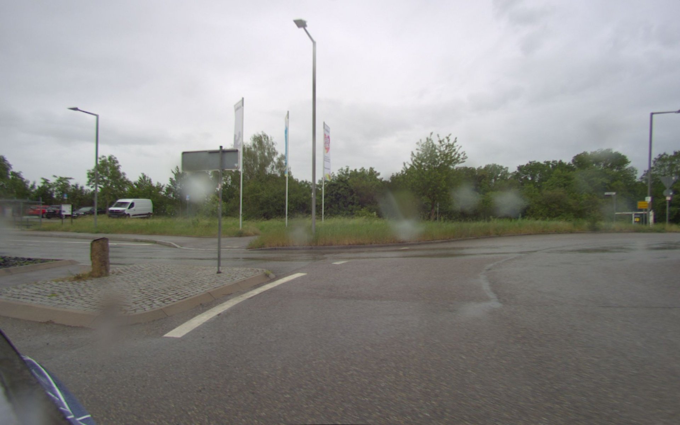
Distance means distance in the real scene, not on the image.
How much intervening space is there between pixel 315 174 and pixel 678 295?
37.6ft

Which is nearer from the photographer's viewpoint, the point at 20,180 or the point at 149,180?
the point at 149,180

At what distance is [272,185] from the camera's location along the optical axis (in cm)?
4353

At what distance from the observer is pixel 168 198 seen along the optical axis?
47.5m

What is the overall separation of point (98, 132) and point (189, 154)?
22.2 metres

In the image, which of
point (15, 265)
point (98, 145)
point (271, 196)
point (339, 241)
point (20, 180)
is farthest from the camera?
point (20, 180)

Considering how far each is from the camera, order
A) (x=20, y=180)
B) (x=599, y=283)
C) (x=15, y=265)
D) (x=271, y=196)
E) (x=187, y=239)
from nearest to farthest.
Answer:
(x=599, y=283)
(x=15, y=265)
(x=187, y=239)
(x=271, y=196)
(x=20, y=180)

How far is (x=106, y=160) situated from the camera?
42.6m

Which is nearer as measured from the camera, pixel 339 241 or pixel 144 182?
pixel 339 241

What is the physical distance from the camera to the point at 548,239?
14.6 m

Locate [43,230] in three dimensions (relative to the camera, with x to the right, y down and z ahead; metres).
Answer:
(-22.77, 1.47, 27.57)

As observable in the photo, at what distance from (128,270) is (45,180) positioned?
52.8 m

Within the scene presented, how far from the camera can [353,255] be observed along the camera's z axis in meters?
11.9

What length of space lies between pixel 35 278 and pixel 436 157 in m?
23.6

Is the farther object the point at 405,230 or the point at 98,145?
the point at 98,145

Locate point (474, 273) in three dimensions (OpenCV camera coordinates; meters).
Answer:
(3.01, 1.30, 7.62)

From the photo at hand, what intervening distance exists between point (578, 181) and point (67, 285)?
77.4m

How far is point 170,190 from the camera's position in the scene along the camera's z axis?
154ft

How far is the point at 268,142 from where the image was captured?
49957mm

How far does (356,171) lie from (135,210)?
38498 millimetres

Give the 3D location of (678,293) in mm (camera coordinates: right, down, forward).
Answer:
(5179, 1204, 5322)

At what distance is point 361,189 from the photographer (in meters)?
53.3

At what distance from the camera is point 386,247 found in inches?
543
